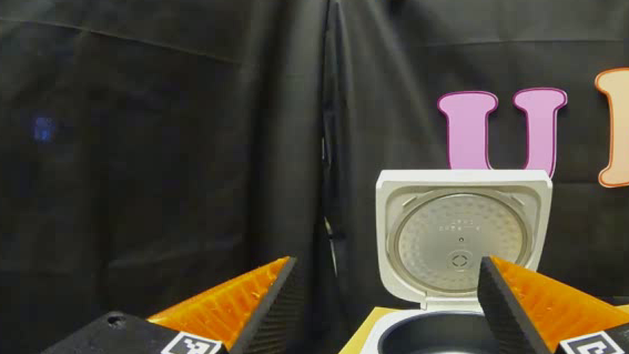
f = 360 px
(1) Which one is closer up, point (457,6) or point (196,200)?
Solution: Closer: point (196,200)
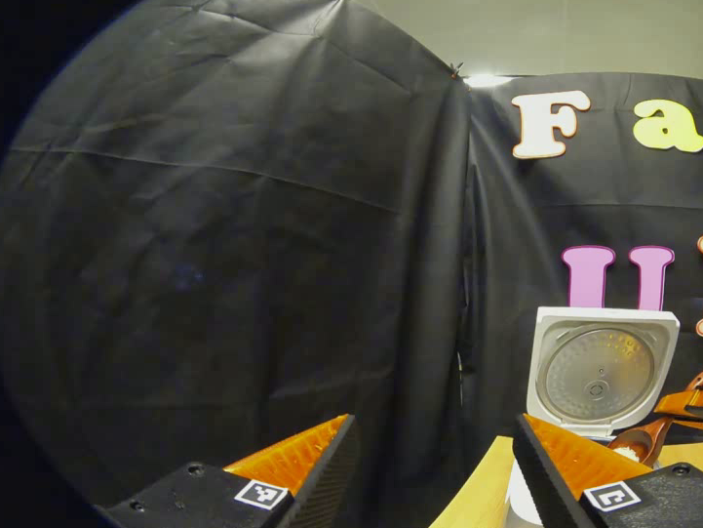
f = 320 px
(2) Which one is closer up, point (616,475) or point (259,220)?
Solution: Closer: point (616,475)
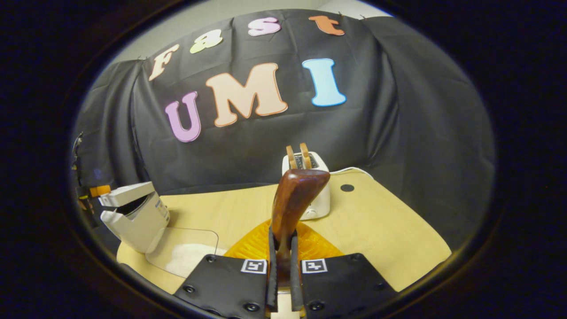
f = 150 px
(3) Which one is closer up, point (282,91) or point (182,251)?
Solution: Closer: point (182,251)
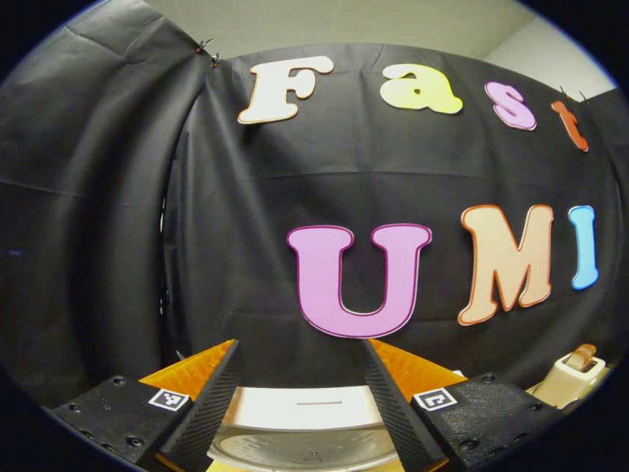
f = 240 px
(4) Which one is closer up, point (232,278) or point (123,276)?
Solution: Closer: point (123,276)
